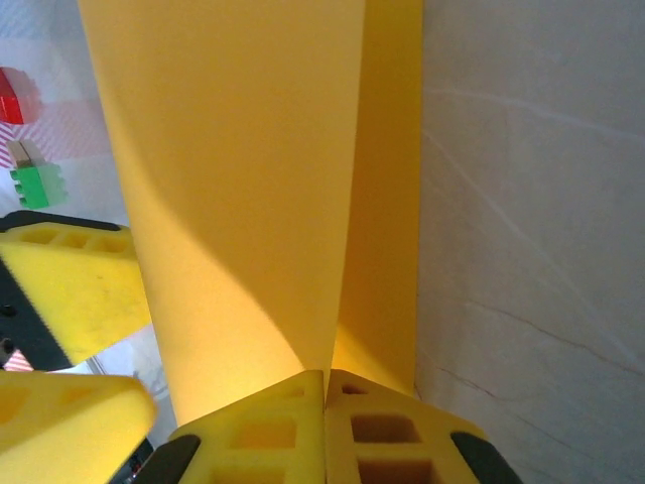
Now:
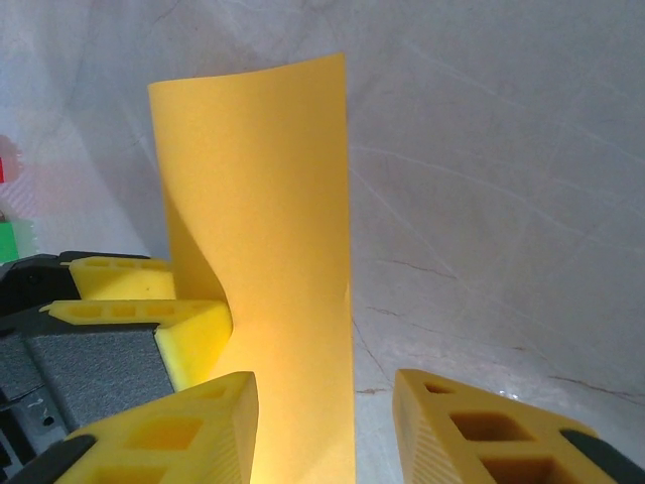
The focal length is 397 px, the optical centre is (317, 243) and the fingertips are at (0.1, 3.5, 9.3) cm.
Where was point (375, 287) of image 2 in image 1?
[458, 344]
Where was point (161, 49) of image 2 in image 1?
out of view
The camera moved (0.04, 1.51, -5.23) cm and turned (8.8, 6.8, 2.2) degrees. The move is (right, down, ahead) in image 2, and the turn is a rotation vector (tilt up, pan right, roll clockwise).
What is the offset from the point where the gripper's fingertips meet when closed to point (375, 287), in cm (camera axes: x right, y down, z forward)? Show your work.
Same point in image 1: (458, 344)
Lens distortion: small
Without the rotation = (458, 344) rotated by (-8.8, -6.8, -2.2) degrees = (417, 402)
Shift in y = 402 - 287 = 115 px
Pixels from centre = 402 - 243 = 159 px
Depth = (focal length * move down - pixels from centre * move ahead) / shift = (397 * 1.51 - 159 * (-5.23)) / 115 = (599.47 - (-831.57)) / 115 = 1431.04 / 115 = 12.4 cm
Right of the camera = (x - centre x) * depth / focal length = (375 - 317) * 12.4 / 397 = 1.8 cm
Down from the camera = (y - centre y) * depth / focal length = (287 - 243) * 12.4 / 397 = 1.4 cm
From the fingertips = (right, down, depth) - fingertips = (1.8, 1.4, 12.4) - (0.1, 3.5, 9.3) = (1.7, -2.1, 3.1) cm
Is that point where the fingertips would close? no
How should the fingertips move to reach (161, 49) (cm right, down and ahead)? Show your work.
Same point in image 1: out of view, so can't triangulate
Depth by eye ≈ 17.7 cm
Right of the camera = (x - centre x) * depth / focal length = (161 - 317) * 17.7 / 397 = -7.0 cm
Down from the camera = (y - centre y) * depth / focal length = (49 - 243) * 17.7 / 397 = -8.6 cm
From the fingertips = (right, down, depth) - fingertips = (-7.0, -8.6, 17.7) - (0.1, 3.5, 9.3) = (-7.1, -12.1, 8.4) cm
Is that point where the fingertips would close? no
